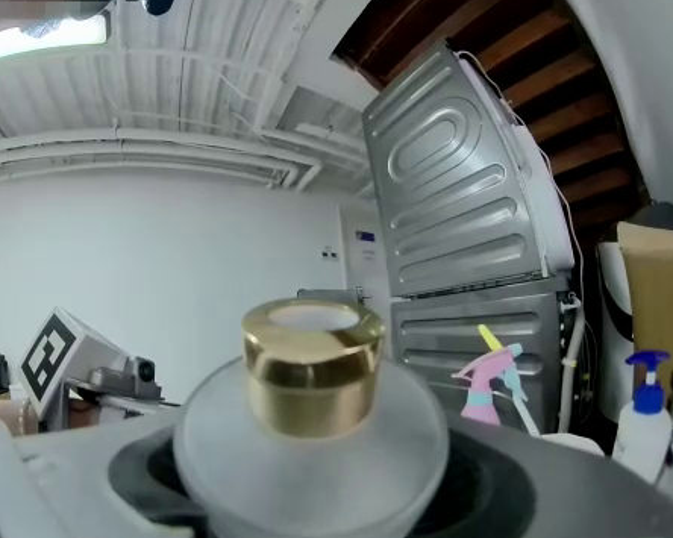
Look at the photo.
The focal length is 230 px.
the point at <262, 253> z-depth:
206 cm
deeper of the point at <481, 405> and the gold cap @ <314, 367>:
the point at <481, 405>
the point at <293, 84> z-depth:
136 cm
estimated depth of the point at <381, 309>:
272 cm
